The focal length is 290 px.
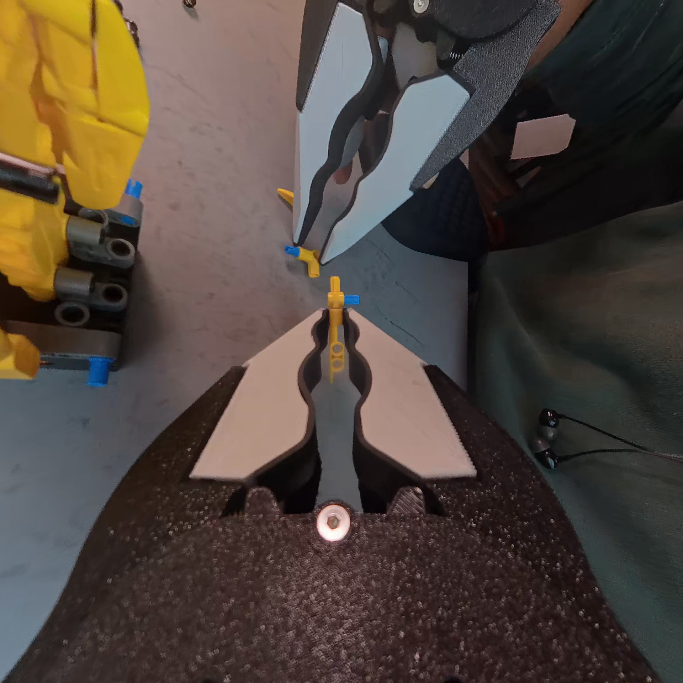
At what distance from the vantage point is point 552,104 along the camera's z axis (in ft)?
6.647

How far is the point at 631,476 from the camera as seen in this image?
0.179 m

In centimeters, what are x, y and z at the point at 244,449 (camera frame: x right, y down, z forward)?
(-2.3, 2.6, 6.9)

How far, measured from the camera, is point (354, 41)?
12.1cm

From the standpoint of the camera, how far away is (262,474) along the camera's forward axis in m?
0.064

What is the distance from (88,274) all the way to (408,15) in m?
0.160

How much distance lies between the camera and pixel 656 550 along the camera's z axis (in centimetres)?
16.4

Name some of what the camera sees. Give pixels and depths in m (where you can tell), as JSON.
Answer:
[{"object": "thin cord", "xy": [595, 428]}, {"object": "grey bench", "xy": [221, 148], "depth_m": 0.164}]

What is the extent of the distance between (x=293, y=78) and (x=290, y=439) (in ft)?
0.867

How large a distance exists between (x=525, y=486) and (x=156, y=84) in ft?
0.755

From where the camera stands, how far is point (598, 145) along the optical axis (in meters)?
0.298

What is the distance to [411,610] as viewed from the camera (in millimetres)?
42

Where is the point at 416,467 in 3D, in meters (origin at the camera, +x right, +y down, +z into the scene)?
(0.017, 0.029, 0.066)

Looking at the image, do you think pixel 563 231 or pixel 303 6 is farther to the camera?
pixel 563 231

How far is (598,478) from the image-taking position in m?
0.187

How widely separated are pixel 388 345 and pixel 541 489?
0.060 meters

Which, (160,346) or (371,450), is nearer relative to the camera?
(371,450)

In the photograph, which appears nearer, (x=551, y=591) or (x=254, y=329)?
(x=551, y=591)
